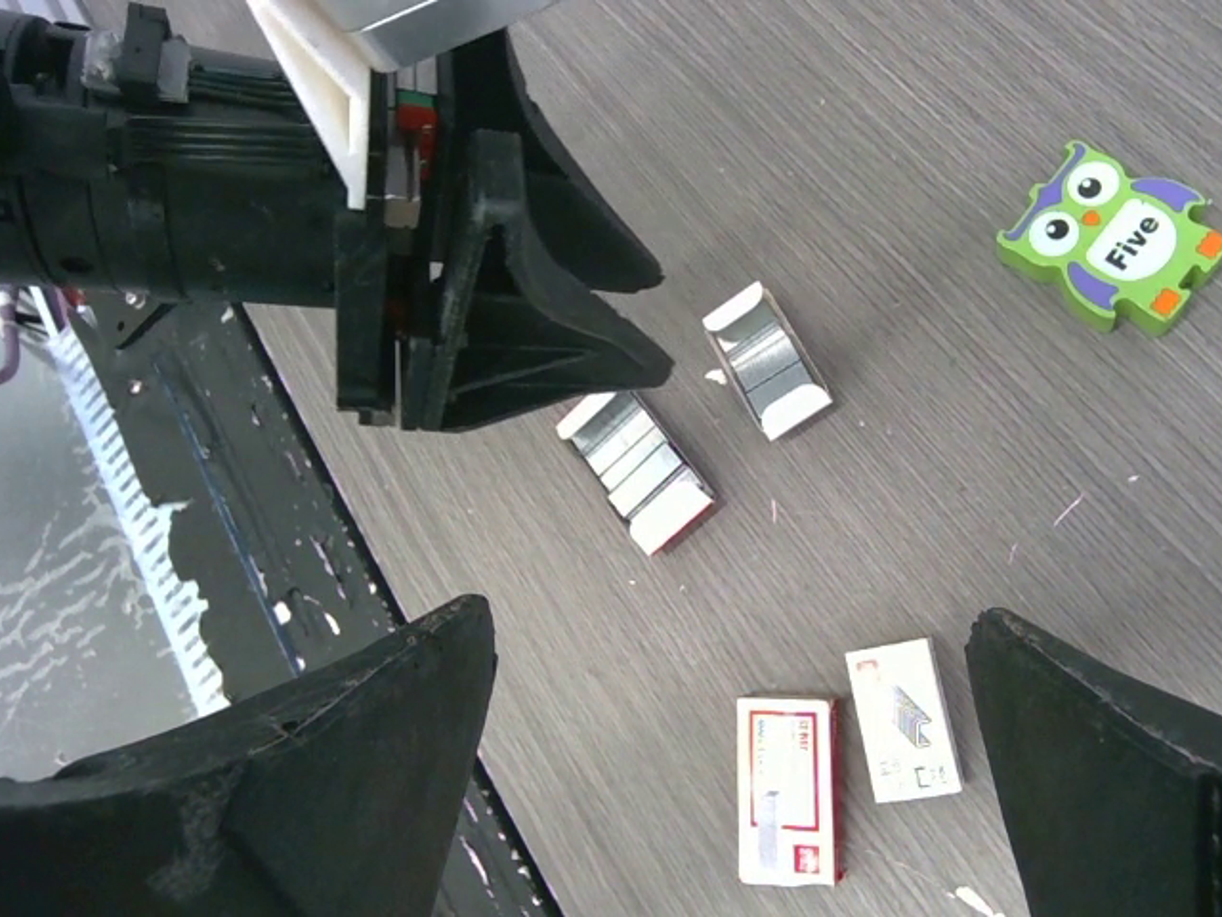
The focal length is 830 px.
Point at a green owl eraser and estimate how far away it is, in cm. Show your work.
Position in the image: (1110, 237)
Endpoints: (1043, 185), (1190, 291)
Size in pixels = √((1190 − 1043)² + (291 − 185)²) = 181 px
True size ≈ 6.6 cm
Depth = focal length × true size ÷ size in pixels = 830 × 6.6 ÷ 181 = 30.3 cm
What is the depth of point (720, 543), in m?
0.350
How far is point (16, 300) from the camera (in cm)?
53.0
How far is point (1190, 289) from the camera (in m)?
0.297
